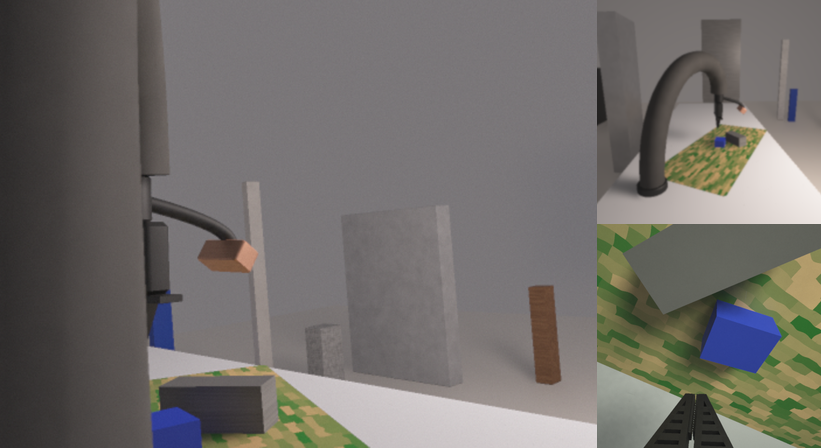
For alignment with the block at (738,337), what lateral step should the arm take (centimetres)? Around 3 cm to the right.
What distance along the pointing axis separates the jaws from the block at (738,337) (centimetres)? About 4 cm.
